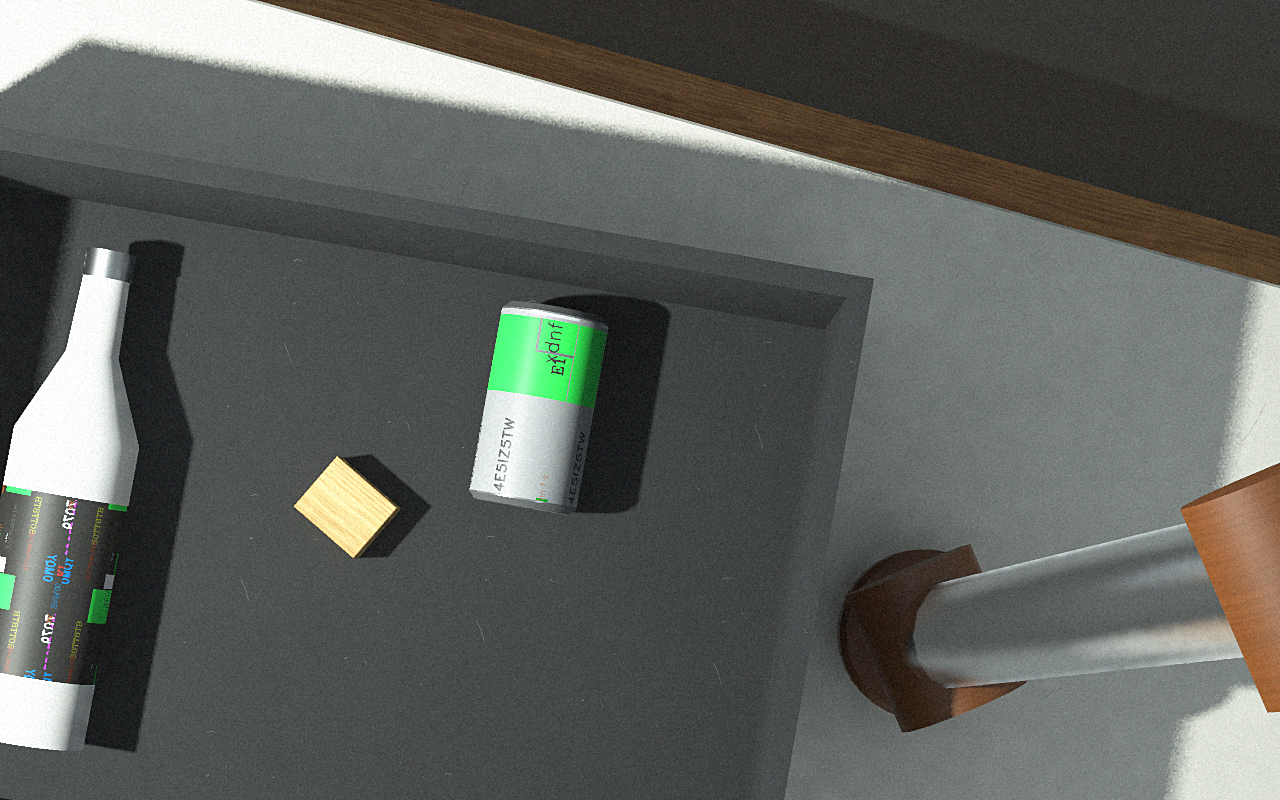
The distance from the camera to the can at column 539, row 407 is 170 cm.
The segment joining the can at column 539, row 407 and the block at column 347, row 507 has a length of 14 cm.
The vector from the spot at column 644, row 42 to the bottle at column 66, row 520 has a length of 95 cm.
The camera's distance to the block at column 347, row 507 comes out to 174 cm.
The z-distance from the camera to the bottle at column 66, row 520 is 169 cm.
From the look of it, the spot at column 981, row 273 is 177 cm from the camera.
